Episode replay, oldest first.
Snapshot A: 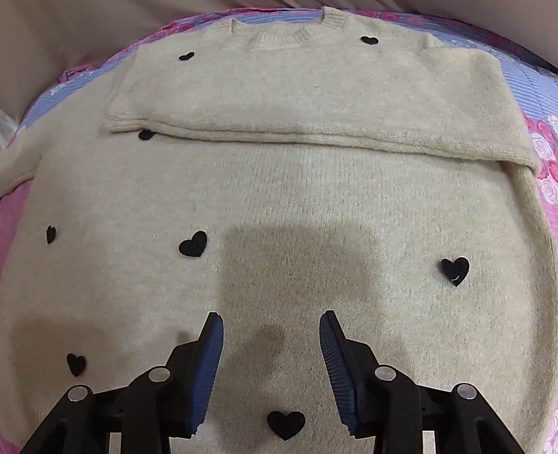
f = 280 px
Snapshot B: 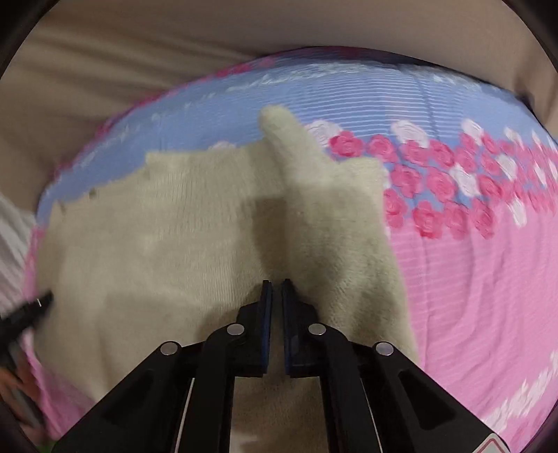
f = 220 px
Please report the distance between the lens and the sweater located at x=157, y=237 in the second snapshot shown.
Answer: It's about 161 mm away.
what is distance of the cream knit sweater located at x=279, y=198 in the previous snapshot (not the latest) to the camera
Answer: 172 mm.
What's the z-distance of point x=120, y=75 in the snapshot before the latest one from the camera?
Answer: 302 mm from the camera.
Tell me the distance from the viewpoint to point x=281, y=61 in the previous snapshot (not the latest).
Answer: The depth is 244 mm.
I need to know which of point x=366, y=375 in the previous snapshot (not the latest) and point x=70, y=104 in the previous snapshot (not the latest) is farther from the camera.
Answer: It's point x=70, y=104 in the previous snapshot (not the latest).
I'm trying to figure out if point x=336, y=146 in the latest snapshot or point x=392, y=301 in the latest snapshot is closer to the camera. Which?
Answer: Point x=392, y=301 in the latest snapshot is nearer.
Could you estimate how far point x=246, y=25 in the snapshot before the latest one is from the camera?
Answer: Close to 301 mm.
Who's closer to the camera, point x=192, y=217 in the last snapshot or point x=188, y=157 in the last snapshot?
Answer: Point x=192, y=217 in the last snapshot, by the look of it.
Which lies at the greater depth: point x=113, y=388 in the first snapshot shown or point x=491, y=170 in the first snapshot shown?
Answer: Point x=491, y=170 in the first snapshot shown, I'd say.
